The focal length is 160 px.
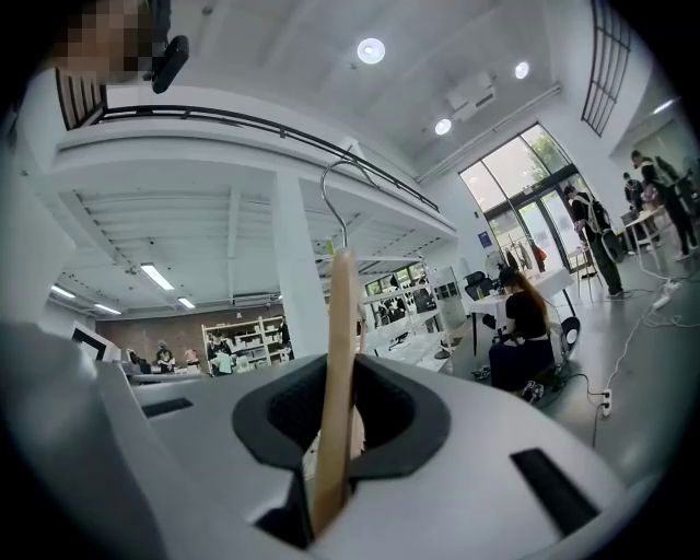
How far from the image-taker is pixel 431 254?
5.04 metres

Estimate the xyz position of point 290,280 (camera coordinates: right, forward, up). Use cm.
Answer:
(-37.3, 101.6, -3.8)

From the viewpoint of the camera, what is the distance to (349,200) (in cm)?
187.9

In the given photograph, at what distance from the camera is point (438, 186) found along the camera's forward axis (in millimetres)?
4693

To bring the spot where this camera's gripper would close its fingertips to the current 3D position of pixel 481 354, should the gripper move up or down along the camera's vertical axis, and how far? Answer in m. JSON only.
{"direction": "down", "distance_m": 0.975}

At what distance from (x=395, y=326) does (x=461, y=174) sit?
5341 mm

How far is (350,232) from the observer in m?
2.84

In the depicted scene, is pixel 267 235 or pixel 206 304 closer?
pixel 267 235

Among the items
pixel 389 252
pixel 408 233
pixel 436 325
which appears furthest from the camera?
pixel 389 252

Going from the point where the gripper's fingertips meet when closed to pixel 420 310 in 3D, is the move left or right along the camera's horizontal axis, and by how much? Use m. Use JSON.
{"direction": "right", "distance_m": 1.376}

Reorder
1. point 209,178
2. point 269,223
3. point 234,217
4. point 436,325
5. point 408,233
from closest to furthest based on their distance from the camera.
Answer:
point 209,178 → point 234,217 → point 269,223 → point 436,325 → point 408,233

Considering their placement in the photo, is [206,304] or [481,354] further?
[206,304]

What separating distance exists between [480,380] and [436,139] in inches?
245.65

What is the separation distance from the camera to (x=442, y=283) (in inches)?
175.67

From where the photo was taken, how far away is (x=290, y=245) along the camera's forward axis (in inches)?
42.72

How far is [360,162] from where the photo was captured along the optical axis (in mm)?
2640

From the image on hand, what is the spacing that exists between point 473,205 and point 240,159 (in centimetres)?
558.0

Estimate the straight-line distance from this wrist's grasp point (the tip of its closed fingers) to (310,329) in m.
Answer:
0.94

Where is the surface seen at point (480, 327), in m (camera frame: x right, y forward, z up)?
(2.553, 2.620, -1.030)

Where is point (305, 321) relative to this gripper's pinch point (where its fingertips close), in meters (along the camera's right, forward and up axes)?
(-0.258, 0.867, -0.232)

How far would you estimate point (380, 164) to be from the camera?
3.74 m

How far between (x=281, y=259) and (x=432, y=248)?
16.428 feet

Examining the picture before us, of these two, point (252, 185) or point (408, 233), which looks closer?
point (252, 185)

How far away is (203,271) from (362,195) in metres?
3.52

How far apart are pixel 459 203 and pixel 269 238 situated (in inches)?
207.67

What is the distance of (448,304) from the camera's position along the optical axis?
4.25 meters

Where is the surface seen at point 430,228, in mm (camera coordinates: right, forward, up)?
(1732, 3237, 991)
